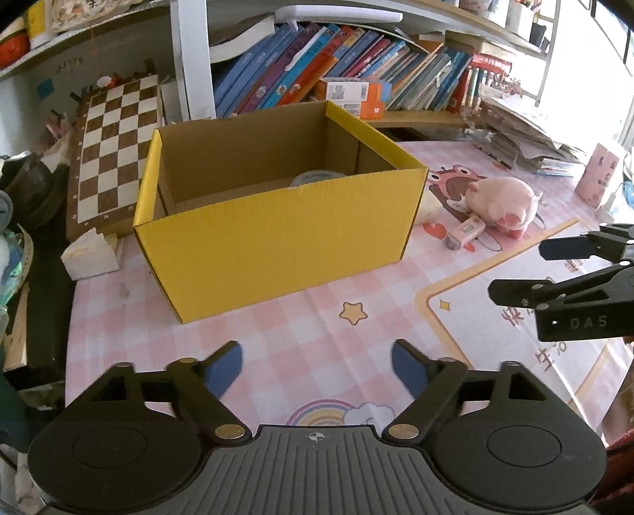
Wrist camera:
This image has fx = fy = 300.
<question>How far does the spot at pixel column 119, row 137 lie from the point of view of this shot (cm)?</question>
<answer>31.6 centimetres</answer>
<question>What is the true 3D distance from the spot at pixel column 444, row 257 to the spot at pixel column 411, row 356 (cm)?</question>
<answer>25.0 centimetres</answer>
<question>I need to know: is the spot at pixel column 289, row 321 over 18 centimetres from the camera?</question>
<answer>Yes</answer>
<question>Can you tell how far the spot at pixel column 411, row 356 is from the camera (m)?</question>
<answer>0.114 metres</answer>
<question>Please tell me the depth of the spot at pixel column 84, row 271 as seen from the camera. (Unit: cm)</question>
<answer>27.3 centimetres</answer>
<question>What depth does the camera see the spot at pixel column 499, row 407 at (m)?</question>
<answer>0.061 metres</answer>
